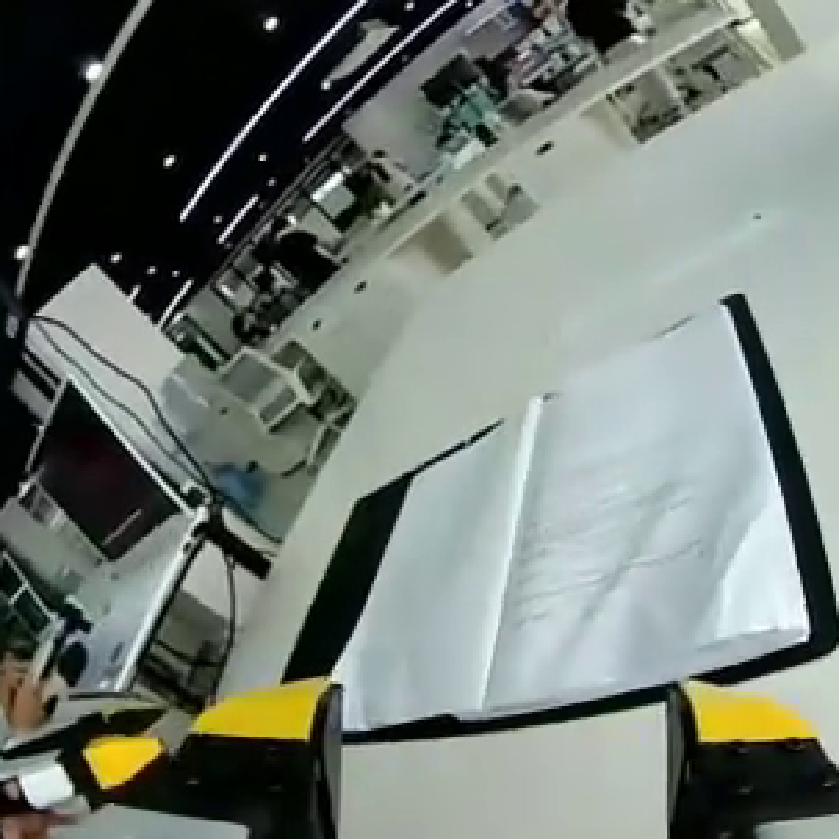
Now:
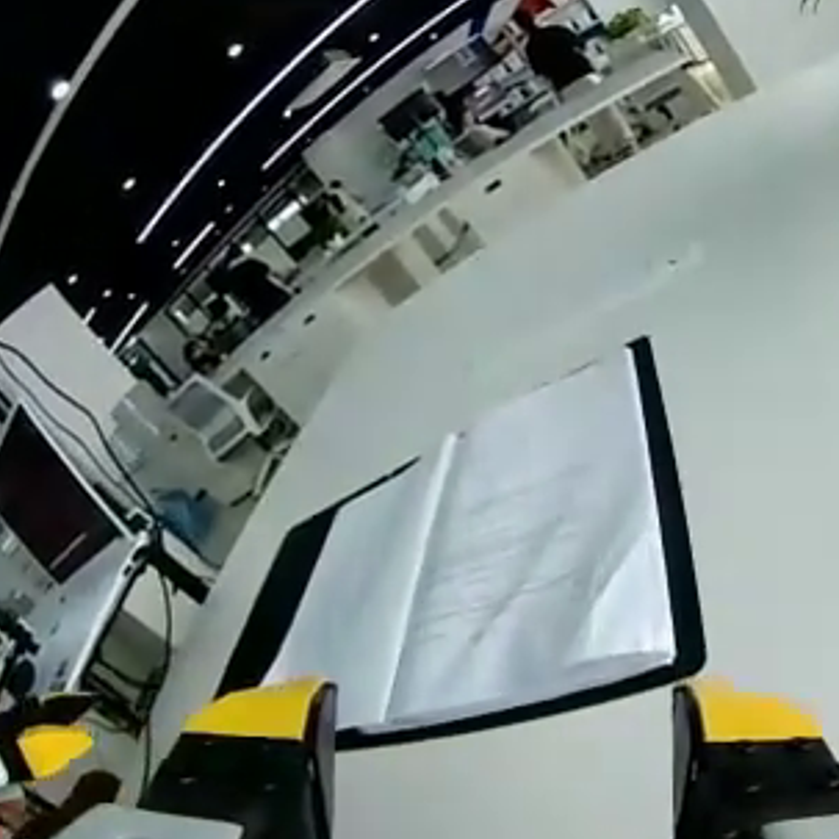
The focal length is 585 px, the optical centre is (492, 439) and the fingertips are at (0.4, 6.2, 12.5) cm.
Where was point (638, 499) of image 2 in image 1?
[758, 464]
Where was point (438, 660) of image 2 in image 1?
[545, 640]
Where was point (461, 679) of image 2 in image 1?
[572, 660]
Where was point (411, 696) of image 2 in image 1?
[514, 679]
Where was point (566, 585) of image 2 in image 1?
[689, 556]
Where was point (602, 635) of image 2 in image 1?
[734, 610]
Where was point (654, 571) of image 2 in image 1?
[782, 542]
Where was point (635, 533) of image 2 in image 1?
[761, 499]
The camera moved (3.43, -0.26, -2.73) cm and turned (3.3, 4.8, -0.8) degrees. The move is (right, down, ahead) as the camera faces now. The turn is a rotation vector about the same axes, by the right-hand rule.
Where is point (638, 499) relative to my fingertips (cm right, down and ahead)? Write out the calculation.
In image 1: (758, 464)
Lens distortion: too large to triangulate
Estimated depth ≈ 33.7 cm
Right of the camera ≈ 8.6 cm
Down from the camera ≈ 3.6 cm
Offset = (right, down, depth) − fingertips = (8.6, 3.6, 33.7) − (0.4, 6.2, 12.5) = (8.2, -2.6, 21.2) cm
Between the fingers? no
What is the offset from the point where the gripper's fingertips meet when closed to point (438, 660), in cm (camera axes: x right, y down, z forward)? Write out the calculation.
In image 1: (545, 640)
Lens distortion: too large to triangulate
Estimated depth ≈ 34.2 cm
Right of the camera ≈ -3.3 cm
Down from the camera ≈ 13.7 cm
Offset = (right, down, depth) − fingertips = (-3.3, 13.7, 34.2) − (0.4, 6.2, 12.5) = (-3.7, 7.5, 21.7) cm
Between the fingers? no
